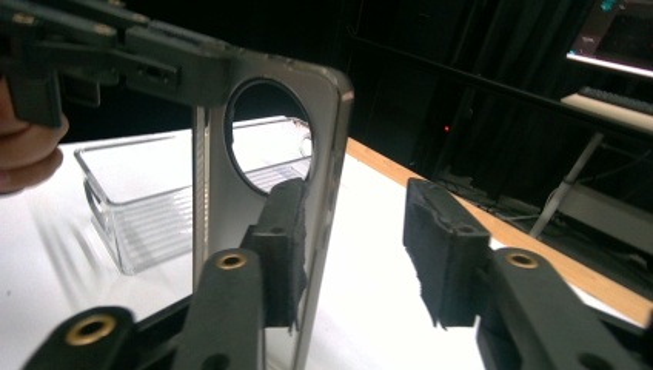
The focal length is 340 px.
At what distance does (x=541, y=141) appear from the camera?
181.3 cm

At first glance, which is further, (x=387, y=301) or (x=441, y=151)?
(x=441, y=151)

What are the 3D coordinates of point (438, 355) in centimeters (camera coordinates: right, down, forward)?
(9.1, 13.7, 26.8)

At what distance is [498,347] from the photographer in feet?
0.213

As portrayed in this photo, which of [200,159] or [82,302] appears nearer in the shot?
[200,159]

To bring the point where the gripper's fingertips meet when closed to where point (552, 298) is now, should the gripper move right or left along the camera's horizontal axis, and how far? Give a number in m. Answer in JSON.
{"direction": "right", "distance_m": 0.029}

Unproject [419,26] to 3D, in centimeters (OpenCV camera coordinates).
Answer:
(39.7, -66.7, 141.0)

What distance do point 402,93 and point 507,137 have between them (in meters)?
0.793

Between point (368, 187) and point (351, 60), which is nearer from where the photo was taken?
point (368, 187)

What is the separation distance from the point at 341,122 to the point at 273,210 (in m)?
0.052

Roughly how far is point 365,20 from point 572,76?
107.1 centimetres

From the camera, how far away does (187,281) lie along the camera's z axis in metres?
0.285

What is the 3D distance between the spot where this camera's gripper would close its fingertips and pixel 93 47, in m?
0.113

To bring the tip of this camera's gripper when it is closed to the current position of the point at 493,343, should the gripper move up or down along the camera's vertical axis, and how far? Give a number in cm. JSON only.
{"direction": "down", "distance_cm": 2.5}

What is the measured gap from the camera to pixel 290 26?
1.194 meters

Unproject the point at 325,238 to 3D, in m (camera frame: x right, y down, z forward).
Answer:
(0.000, 0.022, 0.139)

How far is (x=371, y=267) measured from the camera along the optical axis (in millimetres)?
342

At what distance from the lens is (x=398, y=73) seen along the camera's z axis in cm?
151.7

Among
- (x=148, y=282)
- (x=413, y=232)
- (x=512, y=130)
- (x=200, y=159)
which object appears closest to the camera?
(x=413, y=232)

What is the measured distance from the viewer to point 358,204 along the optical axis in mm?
438

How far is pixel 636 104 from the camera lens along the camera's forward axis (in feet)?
3.828

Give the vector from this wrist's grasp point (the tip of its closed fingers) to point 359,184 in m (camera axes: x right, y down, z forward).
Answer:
(0.040, -0.007, 0.372)

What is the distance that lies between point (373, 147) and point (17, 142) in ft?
5.381

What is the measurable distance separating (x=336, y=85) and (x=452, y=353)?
0.252 m

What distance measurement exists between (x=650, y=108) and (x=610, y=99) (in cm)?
11.4

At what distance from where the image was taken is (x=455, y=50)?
1437mm

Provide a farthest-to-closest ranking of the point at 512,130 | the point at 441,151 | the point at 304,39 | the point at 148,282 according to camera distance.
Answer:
the point at 512,130 > the point at 441,151 > the point at 304,39 > the point at 148,282
